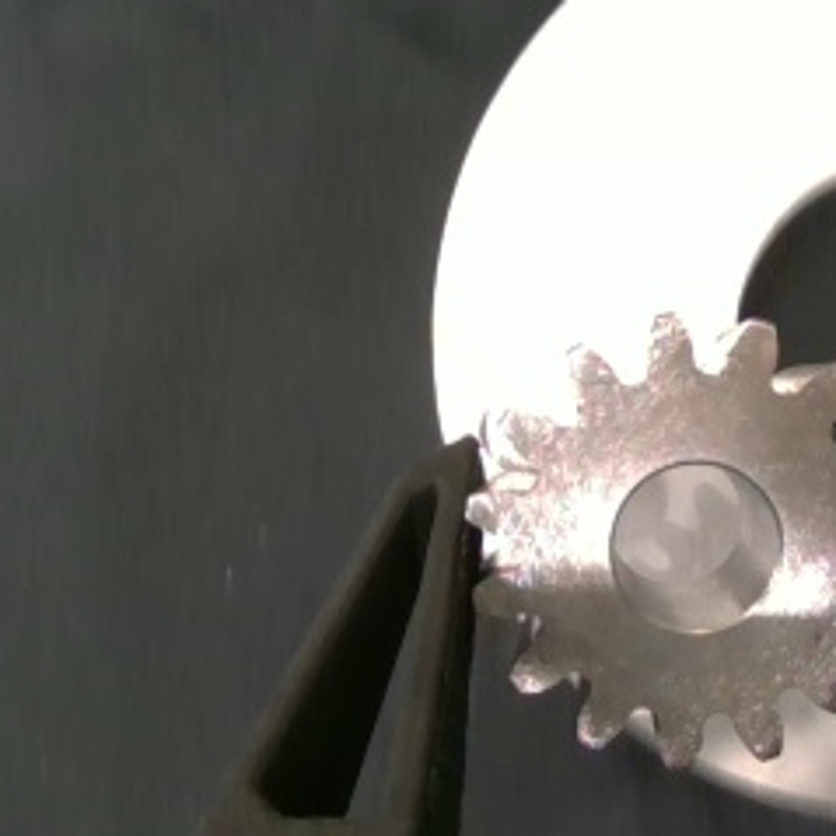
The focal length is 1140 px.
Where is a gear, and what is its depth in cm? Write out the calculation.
Position in the image: (746, 547)
Endpoints: (670, 315), (716, 715)
Size in the image = √((716 - 670)² + (715 - 315)²) = 403 px
Real size ≈ 3.6 cm
Distance from the camera = focal length × real size / size in the image = 1140 × 3.6 / 403 = 10.2 cm
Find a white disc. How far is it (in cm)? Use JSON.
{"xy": [785, 50], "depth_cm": 16.5}
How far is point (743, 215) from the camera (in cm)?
16.6
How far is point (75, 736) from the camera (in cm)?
17.5
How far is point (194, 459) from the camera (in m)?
0.173
